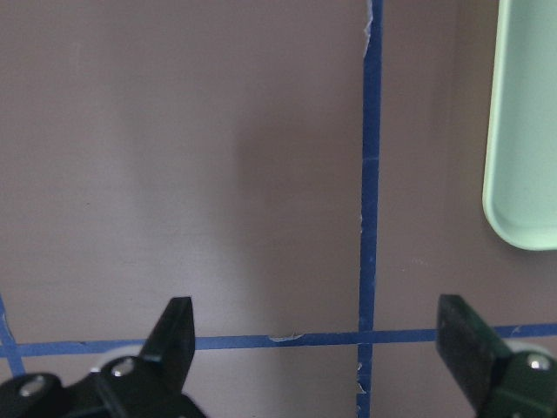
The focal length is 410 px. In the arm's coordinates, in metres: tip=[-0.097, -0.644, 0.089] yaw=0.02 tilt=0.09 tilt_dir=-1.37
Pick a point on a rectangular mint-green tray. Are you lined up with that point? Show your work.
Rectangular mint-green tray: pixel (520, 157)
Going straight down, the gripper lands at: (305, 228)
Gap right in the picture ~ 0.121 m
Gap up in the picture ~ 0.042 m
Picture right, in the arm's axes = (cos(yaw), sin(yaw)) = (cos(0.02), sin(0.02)) = (1.000, 0.020)
Picture up, in the arm's axes = (-sin(yaw), cos(yaw)) = (-0.020, 1.000)
Move = gap right * picture right + gap up * picture up = 0.121 * (1.000, 0.020) + 0.042 * (-0.020, 1.000) = (0.120, 0.044) m
New position = tip + move = (-0.097, -0.644) + (0.120, 0.044) = (0.023, -0.600) m
Distance to move = sqrt(0.120**2 + 0.044**2) = 0.128 m
Lined up (within 0.02 m)? 0.128 >= 0.02, so no
